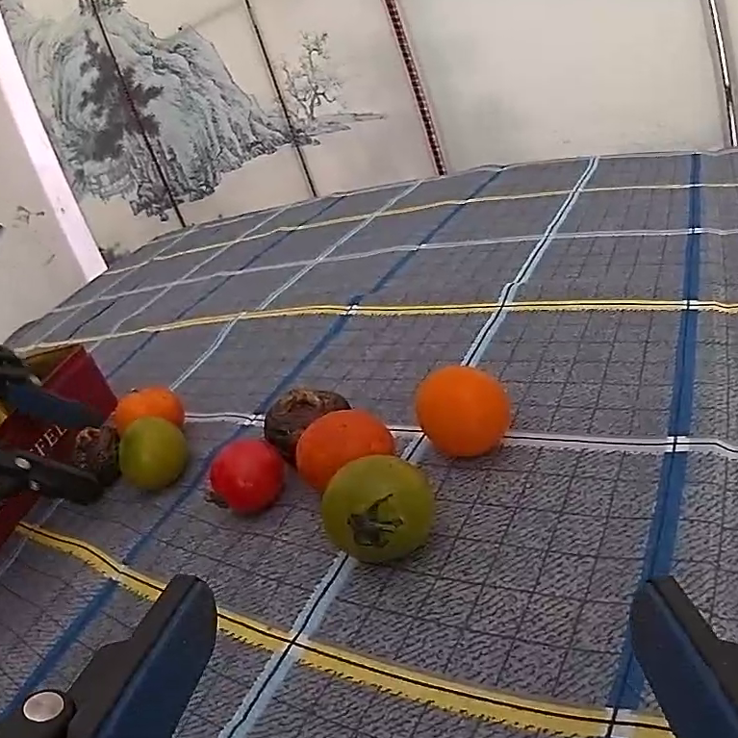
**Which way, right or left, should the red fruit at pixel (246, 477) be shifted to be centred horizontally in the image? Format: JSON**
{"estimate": "right"}

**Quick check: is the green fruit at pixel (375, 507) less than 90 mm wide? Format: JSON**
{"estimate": true}

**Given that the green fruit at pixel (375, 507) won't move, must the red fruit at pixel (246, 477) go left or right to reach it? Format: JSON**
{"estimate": "right"}

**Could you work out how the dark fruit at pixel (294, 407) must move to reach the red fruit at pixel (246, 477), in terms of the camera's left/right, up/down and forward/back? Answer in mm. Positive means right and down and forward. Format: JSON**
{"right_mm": -15, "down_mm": 28, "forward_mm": -24}

